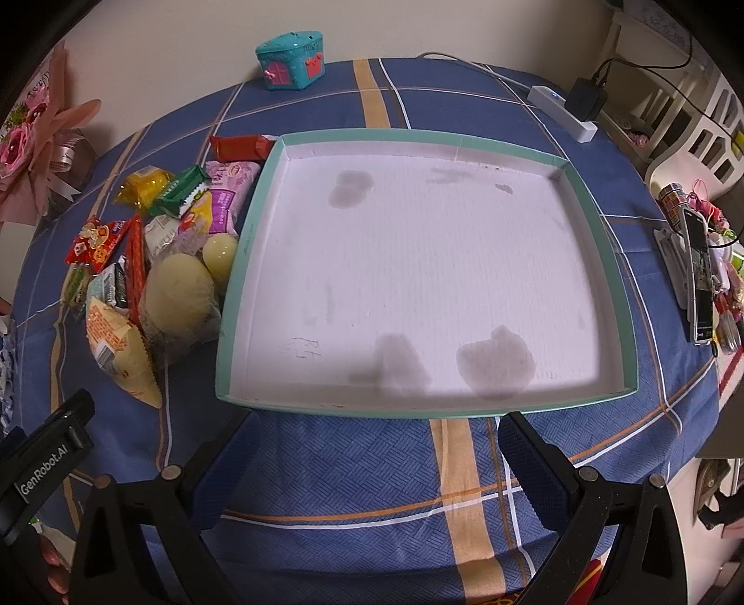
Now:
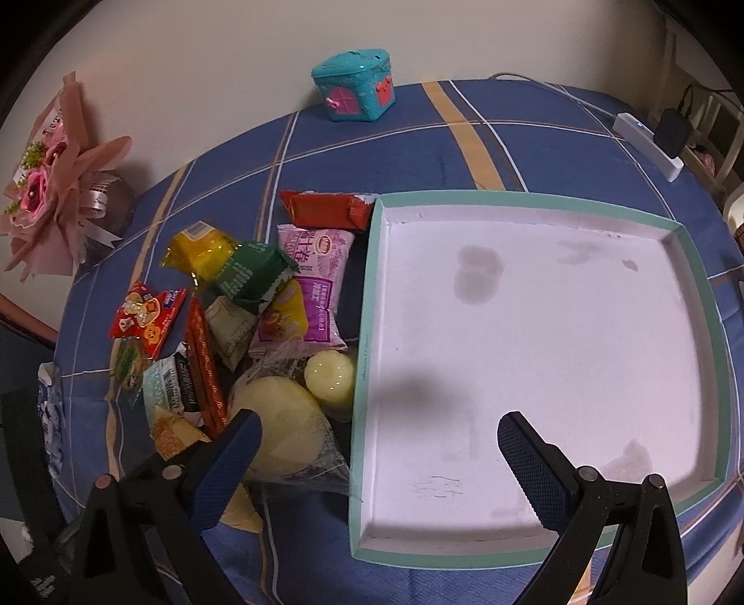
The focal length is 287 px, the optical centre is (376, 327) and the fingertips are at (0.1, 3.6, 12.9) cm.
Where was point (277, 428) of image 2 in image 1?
[172, 289]
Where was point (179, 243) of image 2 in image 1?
[130, 180]
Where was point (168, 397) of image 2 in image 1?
[105, 295]
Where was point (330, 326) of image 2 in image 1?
[228, 221]
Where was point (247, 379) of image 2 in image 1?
[160, 261]
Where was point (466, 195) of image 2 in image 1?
[351, 133]
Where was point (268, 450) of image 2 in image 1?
[164, 307]
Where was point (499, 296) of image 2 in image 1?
[365, 204]
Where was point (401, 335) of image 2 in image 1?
[281, 231]
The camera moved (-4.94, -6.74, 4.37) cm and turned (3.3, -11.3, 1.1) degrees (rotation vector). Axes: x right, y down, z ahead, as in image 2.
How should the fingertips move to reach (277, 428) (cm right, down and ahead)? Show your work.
Match in image 1: (172, 289)
Lens distortion: too large to triangulate
Estimated depth ≈ 13.3 cm
Right of the camera ≈ -5.0 cm
Down from the camera ≈ 5.1 cm
From the fingertips = (right, down, depth) - fingertips = (-5.0, 5.1, 13.3) - (0.1, 3.6, 12.9) = (-5.1, 1.5, 0.4) cm
Is that point where the fingertips would close? no
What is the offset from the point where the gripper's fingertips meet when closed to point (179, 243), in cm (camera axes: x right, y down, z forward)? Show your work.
Match in image 1: (130, 180)
Lens distortion: too large to triangulate
Estimated depth ≈ 21.3 cm
Right of the camera ≈ -18.5 cm
Down from the camera ≈ -7.9 cm
From the fingertips = (right, down, depth) - fingertips = (-18.5, -7.9, 21.3) - (0.1, 3.6, 12.9) = (-18.6, -11.5, 8.4) cm
Is that point where the fingertips would close? no
